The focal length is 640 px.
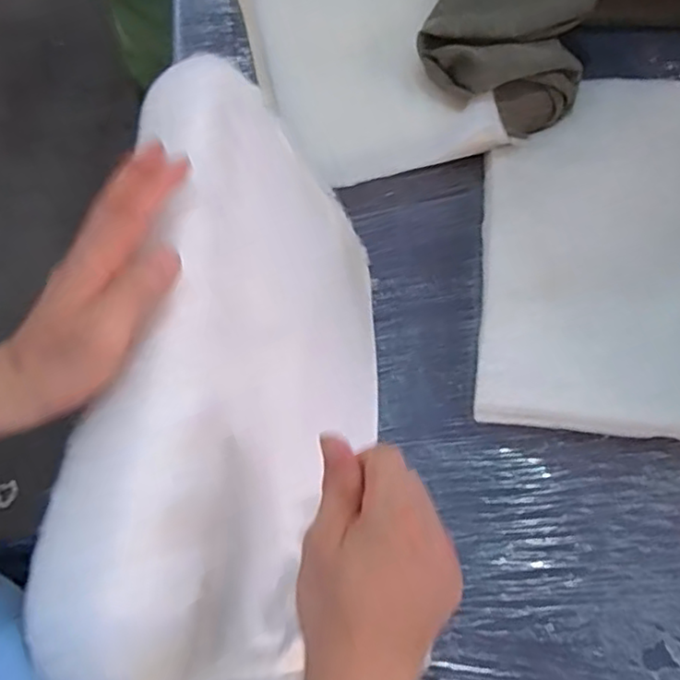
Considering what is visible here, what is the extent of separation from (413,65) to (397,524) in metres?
0.714

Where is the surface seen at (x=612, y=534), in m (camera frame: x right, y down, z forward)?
(0.307, 0.214, 0.739)

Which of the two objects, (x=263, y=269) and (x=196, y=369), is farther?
(x=263, y=269)

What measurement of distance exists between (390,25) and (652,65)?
0.447 m

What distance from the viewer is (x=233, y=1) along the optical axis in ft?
3.326

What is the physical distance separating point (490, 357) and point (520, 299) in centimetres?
9.3

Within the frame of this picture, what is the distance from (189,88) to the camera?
457mm

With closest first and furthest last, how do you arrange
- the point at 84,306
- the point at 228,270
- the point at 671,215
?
1. the point at 84,306
2. the point at 228,270
3. the point at 671,215

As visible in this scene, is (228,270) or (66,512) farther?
(228,270)

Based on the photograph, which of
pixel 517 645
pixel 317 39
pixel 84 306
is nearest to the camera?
pixel 84 306

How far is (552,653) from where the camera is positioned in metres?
0.694

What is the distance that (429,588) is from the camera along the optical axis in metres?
0.370

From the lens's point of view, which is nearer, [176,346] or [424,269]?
[176,346]

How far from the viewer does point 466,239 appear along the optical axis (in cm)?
86.3

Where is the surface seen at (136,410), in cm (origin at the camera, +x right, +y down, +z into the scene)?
(-11.7, 3.8, 37.4)

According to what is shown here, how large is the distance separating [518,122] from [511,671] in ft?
2.209

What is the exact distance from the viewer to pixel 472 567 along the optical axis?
0.722 meters

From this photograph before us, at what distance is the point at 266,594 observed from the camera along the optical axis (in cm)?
43.5

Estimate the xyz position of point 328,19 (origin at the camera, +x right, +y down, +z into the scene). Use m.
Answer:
(-0.018, -0.488, 0.913)

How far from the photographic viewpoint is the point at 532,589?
719 millimetres

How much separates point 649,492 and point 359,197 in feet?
1.697

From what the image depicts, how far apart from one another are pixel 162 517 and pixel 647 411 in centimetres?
57.1

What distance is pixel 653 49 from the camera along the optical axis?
99.6 centimetres
